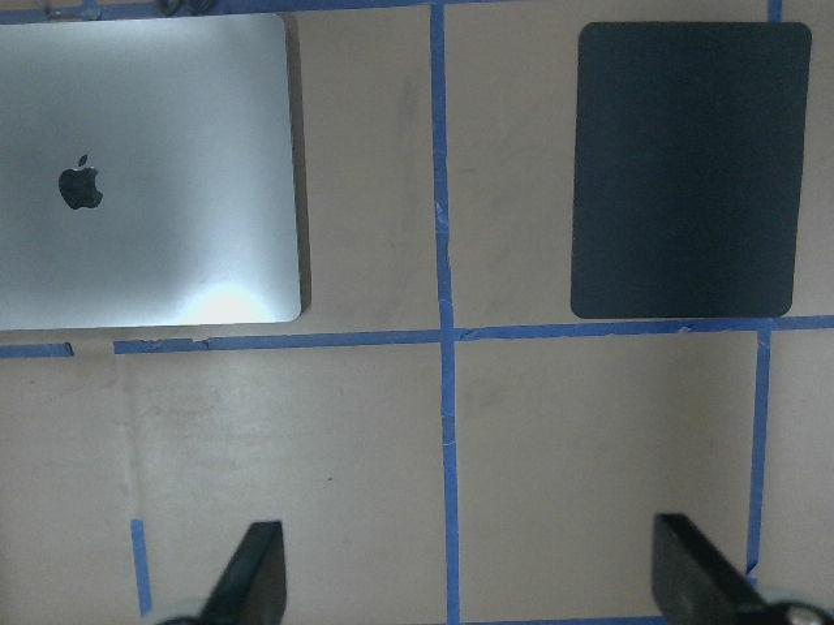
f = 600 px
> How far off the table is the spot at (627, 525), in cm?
Approx. 0.0 cm
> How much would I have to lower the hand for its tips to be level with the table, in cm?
Approx. 29.5 cm
